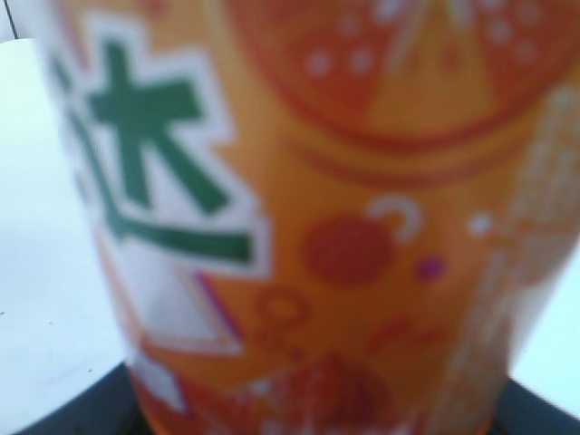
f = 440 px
depth to point (x=33, y=273): 220 mm
point (x=87, y=333) z-depth: 190 mm
est. distance point (x=77, y=369) to point (x=19, y=236): 104 mm
